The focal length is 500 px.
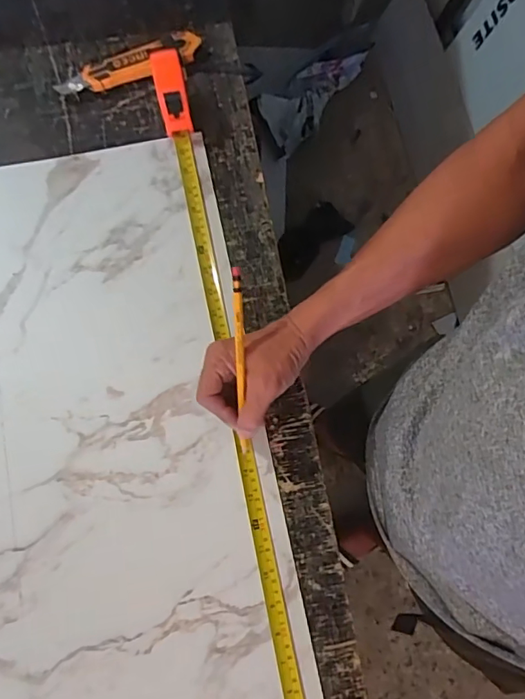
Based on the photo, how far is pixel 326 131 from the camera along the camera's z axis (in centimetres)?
161.3

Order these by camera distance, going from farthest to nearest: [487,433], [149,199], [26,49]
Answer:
[26,49], [149,199], [487,433]

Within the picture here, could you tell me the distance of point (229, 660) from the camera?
43.3cm

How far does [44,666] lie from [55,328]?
1.120 ft

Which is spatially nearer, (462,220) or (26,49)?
(462,220)

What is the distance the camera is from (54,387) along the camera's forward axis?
53.1cm

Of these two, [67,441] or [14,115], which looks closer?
[67,441]

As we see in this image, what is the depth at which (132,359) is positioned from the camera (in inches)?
21.41

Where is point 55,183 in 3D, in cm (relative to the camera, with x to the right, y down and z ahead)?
(-24.3, -18.9, 62.3)

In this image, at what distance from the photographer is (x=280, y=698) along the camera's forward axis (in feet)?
1.38

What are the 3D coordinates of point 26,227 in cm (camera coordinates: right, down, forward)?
(-26.9, -13.3, 59.6)

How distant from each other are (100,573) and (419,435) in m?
0.33

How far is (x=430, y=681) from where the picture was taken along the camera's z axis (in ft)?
3.75

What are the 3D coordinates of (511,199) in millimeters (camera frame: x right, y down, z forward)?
(189, -110, 398)

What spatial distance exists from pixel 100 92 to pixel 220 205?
21.3 cm

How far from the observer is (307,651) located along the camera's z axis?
43.6cm

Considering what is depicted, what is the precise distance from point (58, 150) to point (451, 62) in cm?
125.1

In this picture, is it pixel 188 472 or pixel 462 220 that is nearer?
pixel 462 220

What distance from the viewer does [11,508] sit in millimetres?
483

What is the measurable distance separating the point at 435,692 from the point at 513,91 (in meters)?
1.55

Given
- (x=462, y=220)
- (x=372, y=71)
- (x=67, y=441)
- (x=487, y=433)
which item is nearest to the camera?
(x=487, y=433)

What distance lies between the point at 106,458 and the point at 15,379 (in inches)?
5.26

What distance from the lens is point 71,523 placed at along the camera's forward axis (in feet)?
1.57
